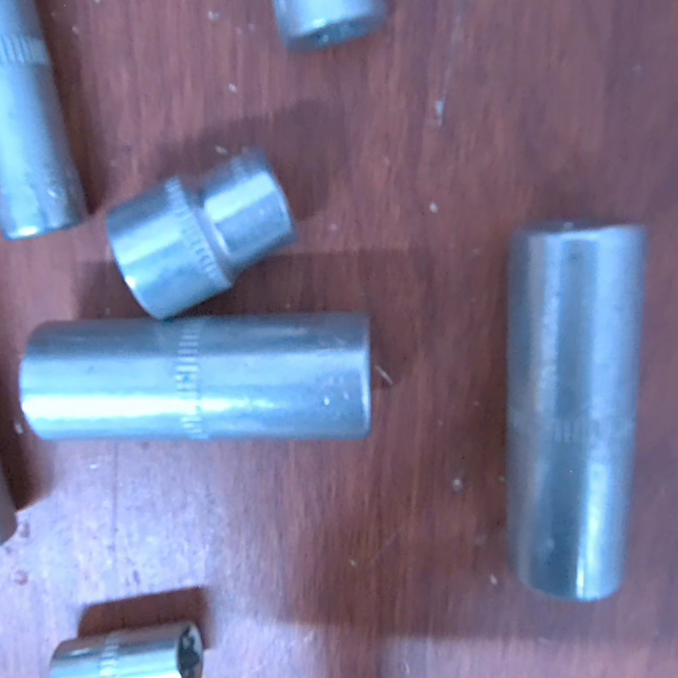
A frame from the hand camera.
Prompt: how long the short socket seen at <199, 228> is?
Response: 22 mm

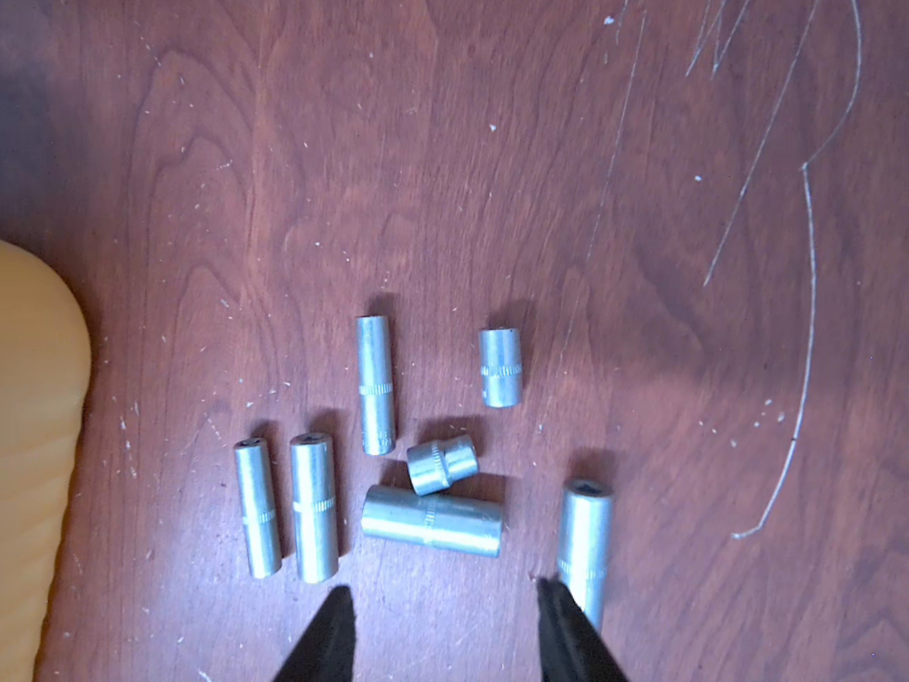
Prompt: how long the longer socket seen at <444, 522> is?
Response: 47 mm

